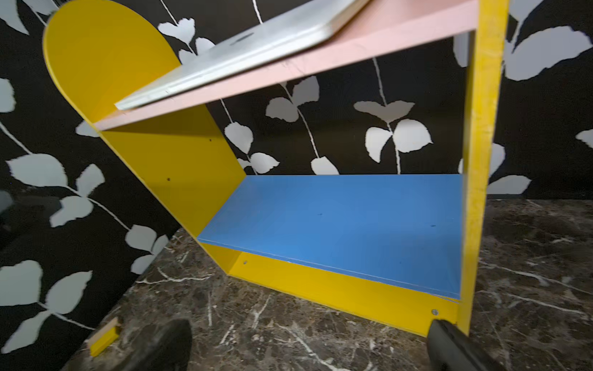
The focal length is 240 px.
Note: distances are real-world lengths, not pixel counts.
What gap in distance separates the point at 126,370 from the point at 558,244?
0.579 m

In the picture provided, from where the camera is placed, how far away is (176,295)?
0.639m

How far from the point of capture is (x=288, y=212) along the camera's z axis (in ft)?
1.579

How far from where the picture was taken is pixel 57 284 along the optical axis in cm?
61.9

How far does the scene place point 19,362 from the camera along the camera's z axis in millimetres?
580

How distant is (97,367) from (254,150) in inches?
24.57

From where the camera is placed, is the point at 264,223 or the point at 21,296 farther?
the point at 21,296

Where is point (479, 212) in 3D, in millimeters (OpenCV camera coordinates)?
(141, 20, 180)

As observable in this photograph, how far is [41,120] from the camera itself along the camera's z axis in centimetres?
60.0

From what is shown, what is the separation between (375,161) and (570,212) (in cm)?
35.8

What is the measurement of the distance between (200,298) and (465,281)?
1.872 ft

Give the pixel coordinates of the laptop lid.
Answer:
[262,43]

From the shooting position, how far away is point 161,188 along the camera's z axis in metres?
0.464

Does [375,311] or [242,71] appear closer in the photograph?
[242,71]

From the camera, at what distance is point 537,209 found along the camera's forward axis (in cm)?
43.4

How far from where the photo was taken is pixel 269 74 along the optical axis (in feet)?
0.594

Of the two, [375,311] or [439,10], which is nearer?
[439,10]

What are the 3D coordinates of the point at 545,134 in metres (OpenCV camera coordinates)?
(0.425, -0.080, 0.396)
